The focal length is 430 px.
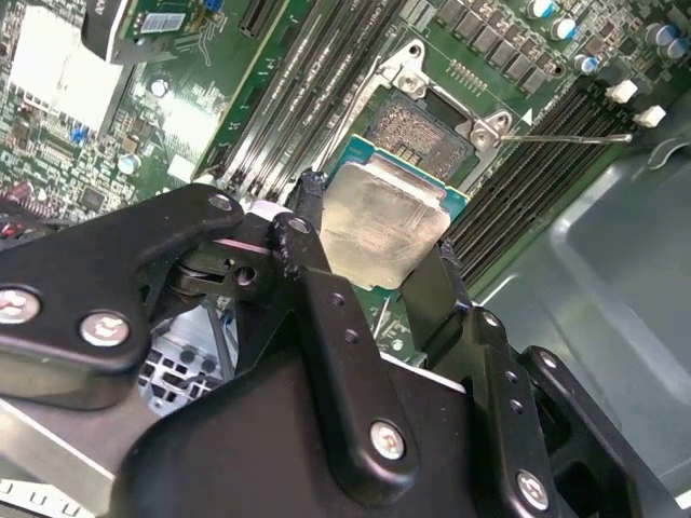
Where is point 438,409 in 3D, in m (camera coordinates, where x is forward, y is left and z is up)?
(0.083, -0.019, -0.030)

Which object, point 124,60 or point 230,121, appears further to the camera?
point 230,121

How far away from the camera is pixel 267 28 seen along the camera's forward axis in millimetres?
194

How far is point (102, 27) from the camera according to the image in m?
0.14

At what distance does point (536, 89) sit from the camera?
199 mm

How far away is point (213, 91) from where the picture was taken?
21.0cm

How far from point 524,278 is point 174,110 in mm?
207

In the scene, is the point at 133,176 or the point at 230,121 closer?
the point at 230,121

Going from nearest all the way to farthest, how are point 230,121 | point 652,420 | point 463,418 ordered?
point 463,418, point 652,420, point 230,121

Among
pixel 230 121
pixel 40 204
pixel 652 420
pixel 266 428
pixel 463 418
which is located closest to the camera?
pixel 266 428

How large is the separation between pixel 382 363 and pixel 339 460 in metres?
0.02

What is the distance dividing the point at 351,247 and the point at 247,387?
0.09m

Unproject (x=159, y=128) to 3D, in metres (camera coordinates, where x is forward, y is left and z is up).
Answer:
(0.220, 0.095, 0.066)

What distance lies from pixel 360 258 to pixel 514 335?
11.9 cm

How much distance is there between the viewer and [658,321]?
0.533ft

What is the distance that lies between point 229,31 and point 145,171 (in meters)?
0.09

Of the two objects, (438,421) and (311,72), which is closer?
(438,421)

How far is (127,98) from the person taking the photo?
0.696 ft

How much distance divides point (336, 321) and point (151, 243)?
0.123 ft

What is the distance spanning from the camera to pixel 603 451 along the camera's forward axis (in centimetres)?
8.9

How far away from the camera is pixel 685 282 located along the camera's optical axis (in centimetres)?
16.2

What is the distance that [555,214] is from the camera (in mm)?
237

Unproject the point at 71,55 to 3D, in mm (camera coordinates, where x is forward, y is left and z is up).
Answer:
(195, 125, 93)
